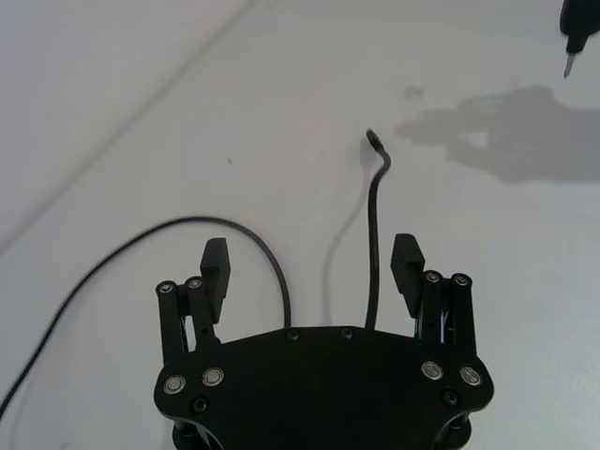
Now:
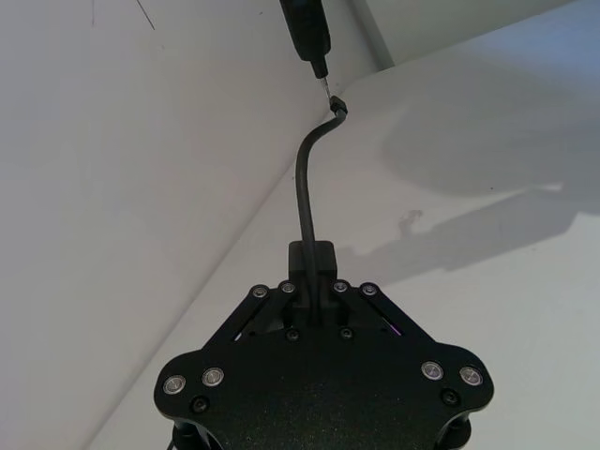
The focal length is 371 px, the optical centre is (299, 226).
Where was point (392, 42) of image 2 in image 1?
out of view
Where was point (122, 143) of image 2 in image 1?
out of view
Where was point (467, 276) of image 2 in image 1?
[471, 202]
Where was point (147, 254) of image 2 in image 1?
[101, 84]
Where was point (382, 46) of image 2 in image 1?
out of view
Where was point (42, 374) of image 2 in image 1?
out of view
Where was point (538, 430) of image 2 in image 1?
[501, 378]
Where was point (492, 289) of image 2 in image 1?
[495, 224]
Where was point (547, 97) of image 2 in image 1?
out of view
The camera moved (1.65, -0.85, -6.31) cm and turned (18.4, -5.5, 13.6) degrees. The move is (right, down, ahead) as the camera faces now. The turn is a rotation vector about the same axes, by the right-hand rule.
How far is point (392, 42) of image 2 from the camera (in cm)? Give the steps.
In image 1: out of view, so can't triangulate
Depth by eye ≈ 97.4 cm
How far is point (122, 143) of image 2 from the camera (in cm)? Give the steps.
In image 1: out of view, so can't triangulate
Depth by eye ≈ 50.2 cm
